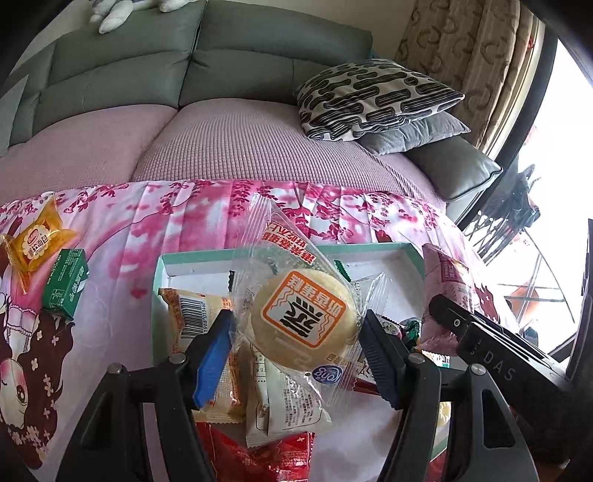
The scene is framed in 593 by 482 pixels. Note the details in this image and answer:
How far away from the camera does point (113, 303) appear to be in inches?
6.14

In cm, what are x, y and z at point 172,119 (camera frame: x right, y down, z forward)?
(-38.5, -42.7, 54.4)

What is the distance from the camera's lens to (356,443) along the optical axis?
0.435 ft

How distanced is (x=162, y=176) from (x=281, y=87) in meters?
0.623

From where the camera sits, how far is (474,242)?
47.31 inches

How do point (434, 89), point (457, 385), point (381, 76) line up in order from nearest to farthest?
point (457, 385) → point (434, 89) → point (381, 76)

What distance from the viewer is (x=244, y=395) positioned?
4.99 inches

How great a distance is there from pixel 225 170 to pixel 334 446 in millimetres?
378

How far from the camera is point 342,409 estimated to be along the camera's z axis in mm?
151

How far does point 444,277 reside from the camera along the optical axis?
6.32 inches

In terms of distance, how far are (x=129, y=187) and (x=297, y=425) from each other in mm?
349

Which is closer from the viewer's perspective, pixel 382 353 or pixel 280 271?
pixel 382 353

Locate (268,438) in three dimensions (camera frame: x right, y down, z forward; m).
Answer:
(-0.018, 0.124, 0.116)

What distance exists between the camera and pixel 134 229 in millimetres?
210

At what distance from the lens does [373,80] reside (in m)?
0.406

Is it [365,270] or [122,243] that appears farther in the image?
[365,270]

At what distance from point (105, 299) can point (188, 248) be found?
0.103 metres
